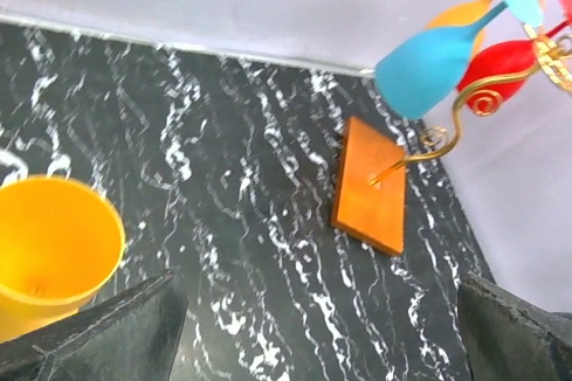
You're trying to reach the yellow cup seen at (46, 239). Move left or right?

left

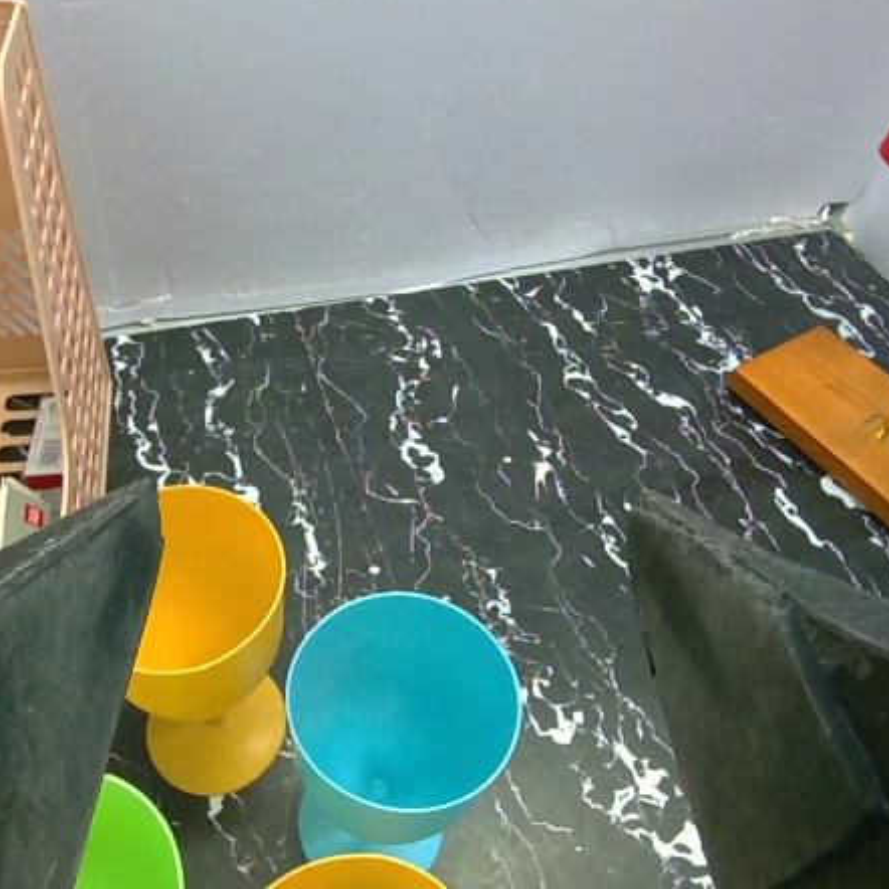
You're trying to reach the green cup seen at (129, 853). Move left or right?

left

